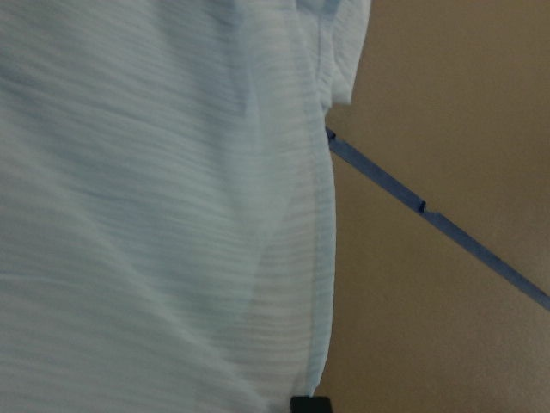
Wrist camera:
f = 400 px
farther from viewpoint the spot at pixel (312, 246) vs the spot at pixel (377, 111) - the spot at pixel (377, 111)
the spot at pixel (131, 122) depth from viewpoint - 0.156m
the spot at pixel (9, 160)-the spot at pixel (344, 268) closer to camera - the spot at pixel (9, 160)
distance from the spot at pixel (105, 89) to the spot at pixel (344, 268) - 0.139m
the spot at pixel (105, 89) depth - 0.152m
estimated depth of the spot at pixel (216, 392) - 0.164m
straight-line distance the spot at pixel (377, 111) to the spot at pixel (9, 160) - 0.184m
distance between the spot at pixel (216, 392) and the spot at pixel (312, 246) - 0.078m
